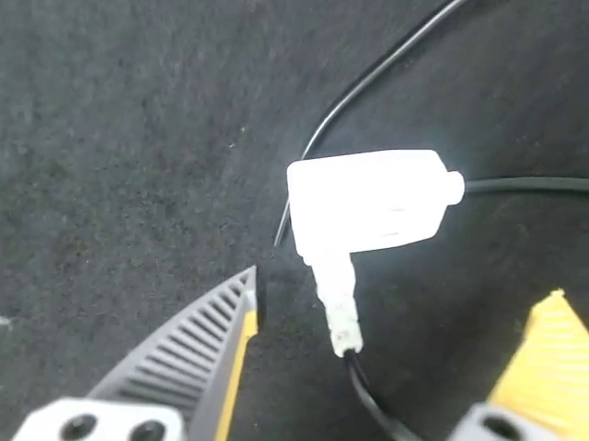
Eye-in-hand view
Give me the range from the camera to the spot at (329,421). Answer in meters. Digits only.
0.203
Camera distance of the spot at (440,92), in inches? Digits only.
5.3
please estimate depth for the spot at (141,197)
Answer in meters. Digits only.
0.152
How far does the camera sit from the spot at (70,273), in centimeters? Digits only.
16.5
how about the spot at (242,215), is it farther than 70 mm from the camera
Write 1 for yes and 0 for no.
1
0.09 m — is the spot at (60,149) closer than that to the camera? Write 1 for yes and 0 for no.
0
